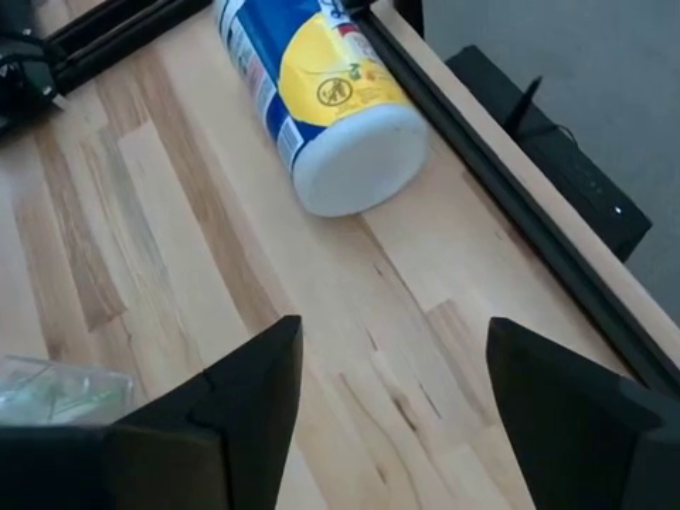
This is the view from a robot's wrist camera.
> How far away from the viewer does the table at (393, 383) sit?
13.4 inches
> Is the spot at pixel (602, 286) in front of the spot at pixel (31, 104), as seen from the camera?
yes
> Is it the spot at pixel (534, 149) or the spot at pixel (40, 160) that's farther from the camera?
the spot at pixel (534, 149)
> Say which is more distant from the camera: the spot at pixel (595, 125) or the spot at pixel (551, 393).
the spot at pixel (595, 125)
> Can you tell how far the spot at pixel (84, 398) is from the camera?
15.5 inches
